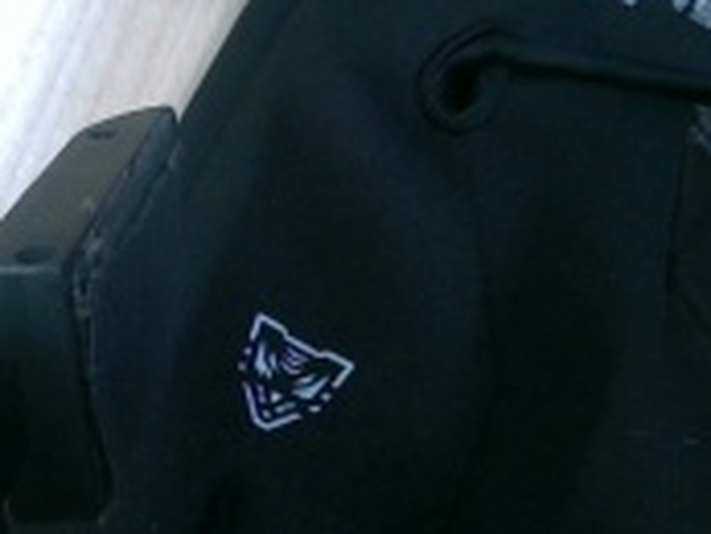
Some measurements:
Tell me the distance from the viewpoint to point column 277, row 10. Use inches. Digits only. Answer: 5.1
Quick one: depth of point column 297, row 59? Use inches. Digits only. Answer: 5.0
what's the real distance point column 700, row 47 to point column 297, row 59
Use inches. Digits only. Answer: 2.4
